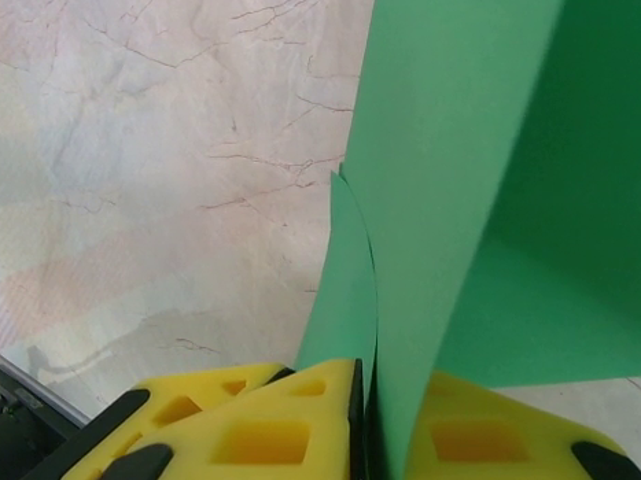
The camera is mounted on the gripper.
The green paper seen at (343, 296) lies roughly two inches from the fingertips.
